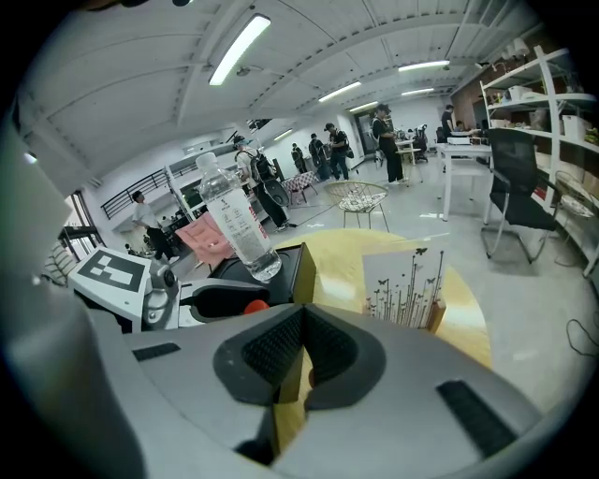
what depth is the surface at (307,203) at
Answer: Somewhere near 348.8 cm.
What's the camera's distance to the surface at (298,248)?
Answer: 29.5 cm or so.
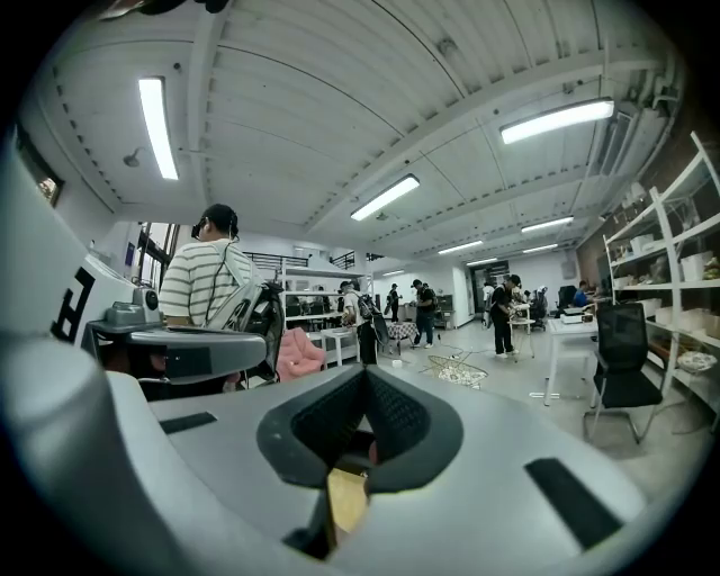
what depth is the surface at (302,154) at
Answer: Somewhere near 170.1 cm.
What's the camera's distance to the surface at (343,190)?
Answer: 230.8 cm or so.
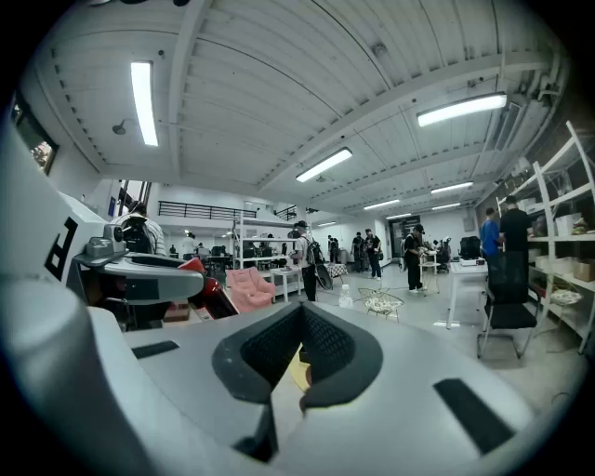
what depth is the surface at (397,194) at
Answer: Somewhere near 438.0 cm.
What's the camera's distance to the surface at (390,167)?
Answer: 281.4 cm or so.
